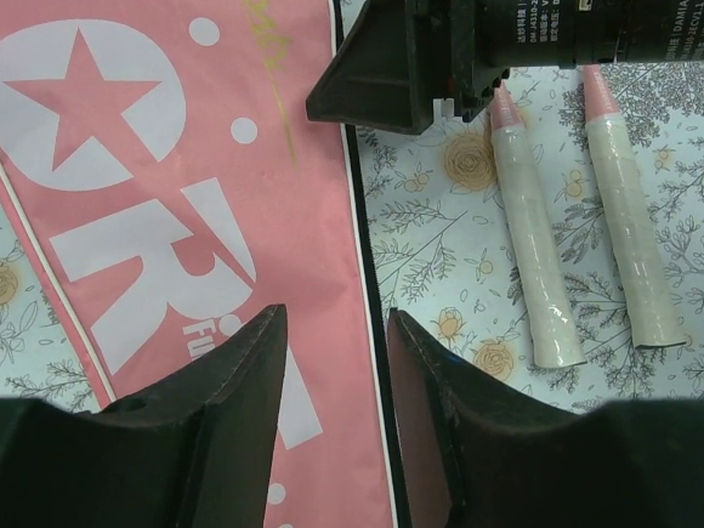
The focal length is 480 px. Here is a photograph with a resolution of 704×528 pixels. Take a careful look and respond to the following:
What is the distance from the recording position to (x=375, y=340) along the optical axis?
0.30m

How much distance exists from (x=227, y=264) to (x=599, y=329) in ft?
0.83

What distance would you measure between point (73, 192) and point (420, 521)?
252mm

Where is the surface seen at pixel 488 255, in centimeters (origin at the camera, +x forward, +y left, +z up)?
(33.2, -9.5, 0.6)

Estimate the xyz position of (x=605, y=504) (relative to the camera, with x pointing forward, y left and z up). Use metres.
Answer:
(0.036, -0.019, -0.018)

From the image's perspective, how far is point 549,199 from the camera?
343 millimetres

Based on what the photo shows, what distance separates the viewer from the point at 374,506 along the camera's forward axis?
285 mm

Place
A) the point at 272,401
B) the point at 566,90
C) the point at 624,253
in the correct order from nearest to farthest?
1. the point at 272,401
2. the point at 624,253
3. the point at 566,90

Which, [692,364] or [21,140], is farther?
[692,364]

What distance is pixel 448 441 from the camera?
7.0 cm

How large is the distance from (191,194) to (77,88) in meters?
0.08

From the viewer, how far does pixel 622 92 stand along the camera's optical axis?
362 mm

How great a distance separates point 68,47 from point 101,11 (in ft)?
0.09

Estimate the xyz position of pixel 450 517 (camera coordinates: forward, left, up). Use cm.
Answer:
(6.8, -1.4, -3.6)

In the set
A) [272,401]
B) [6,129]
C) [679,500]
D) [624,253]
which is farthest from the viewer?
[624,253]

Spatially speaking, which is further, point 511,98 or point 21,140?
point 511,98

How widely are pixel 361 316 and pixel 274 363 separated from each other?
0.590 ft

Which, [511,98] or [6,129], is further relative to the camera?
[511,98]

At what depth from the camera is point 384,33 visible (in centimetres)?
22.4

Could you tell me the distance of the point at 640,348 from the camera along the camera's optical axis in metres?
0.33

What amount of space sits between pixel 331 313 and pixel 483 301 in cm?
10.6

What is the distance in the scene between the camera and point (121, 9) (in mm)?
260

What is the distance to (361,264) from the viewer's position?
305 millimetres
